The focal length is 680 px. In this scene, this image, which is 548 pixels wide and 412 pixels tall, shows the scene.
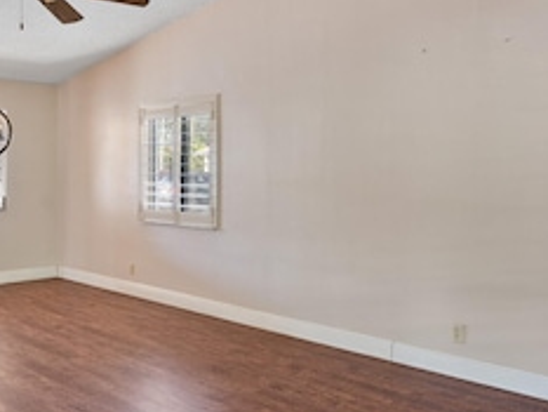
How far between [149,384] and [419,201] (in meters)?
2.17

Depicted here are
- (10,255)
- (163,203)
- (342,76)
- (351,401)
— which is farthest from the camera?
(10,255)

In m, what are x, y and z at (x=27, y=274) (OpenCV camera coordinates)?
(-2.95, 0.78, 8.18)

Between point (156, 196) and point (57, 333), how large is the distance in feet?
5.60

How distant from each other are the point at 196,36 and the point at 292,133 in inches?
60.8

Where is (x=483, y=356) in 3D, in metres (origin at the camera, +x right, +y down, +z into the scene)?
(1.34, 0.94, 4.54)

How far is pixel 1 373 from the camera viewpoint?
470 centimetres

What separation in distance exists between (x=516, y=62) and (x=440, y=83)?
537mm

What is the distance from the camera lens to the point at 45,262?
8.36 meters

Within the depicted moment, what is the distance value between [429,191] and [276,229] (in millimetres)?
1486

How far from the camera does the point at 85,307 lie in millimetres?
6727

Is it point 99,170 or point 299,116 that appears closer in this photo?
point 299,116

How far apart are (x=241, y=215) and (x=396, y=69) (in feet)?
6.48

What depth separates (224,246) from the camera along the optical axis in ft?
20.3

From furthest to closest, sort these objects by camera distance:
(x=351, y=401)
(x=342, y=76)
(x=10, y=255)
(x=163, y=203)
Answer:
(x=10, y=255)
(x=163, y=203)
(x=342, y=76)
(x=351, y=401)

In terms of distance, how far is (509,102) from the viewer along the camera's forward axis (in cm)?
427

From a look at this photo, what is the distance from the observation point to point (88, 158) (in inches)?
308

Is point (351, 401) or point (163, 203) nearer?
point (351, 401)

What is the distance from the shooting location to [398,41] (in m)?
4.78

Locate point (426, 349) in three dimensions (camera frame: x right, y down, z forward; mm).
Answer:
(1040, 953, 4824)

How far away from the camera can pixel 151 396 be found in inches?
168

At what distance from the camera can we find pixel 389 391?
4390 mm

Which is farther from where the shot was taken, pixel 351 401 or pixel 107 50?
pixel 107 50
